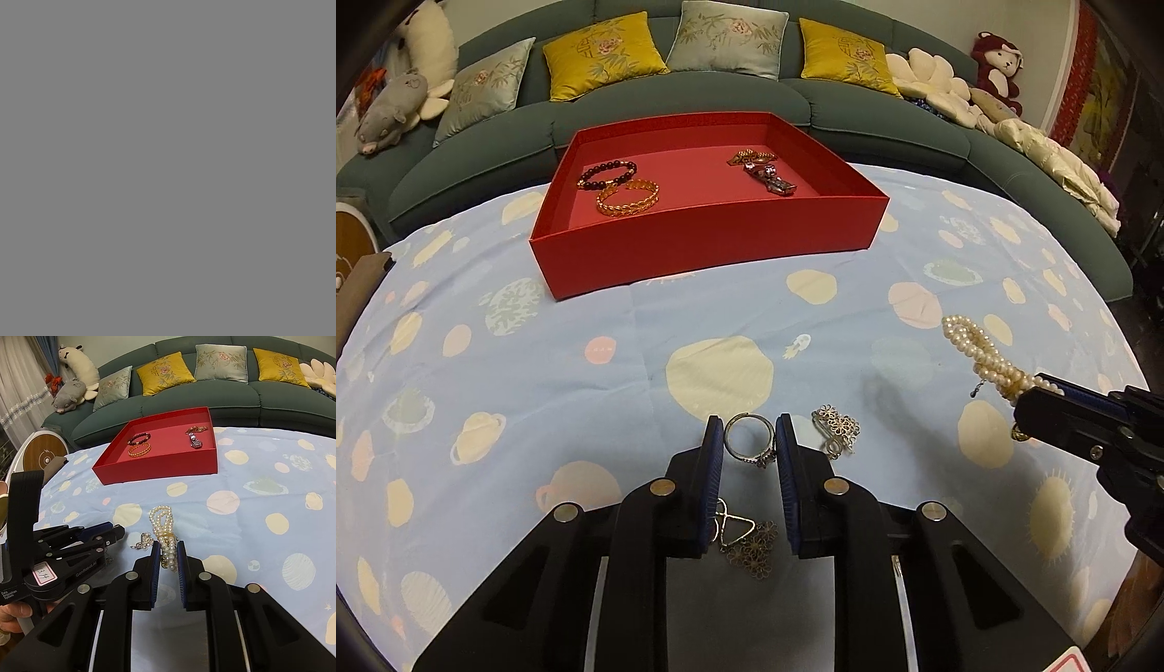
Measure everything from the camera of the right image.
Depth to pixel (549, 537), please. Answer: Approximately 0.054 metres.
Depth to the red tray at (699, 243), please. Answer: Approximately 0.186 metres.
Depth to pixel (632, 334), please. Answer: Approximately 0.171 metres.
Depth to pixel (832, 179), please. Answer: Approximately 0.255 metres.
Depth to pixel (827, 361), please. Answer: Approximately 0.172 metres.
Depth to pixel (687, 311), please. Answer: Approximately 0.183 metres.
